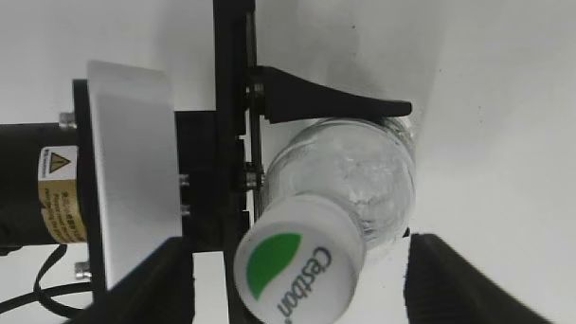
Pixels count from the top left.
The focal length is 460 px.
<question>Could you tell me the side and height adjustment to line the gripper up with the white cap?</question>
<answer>left: 0.0 inches and up: 0.2 inches</answer>
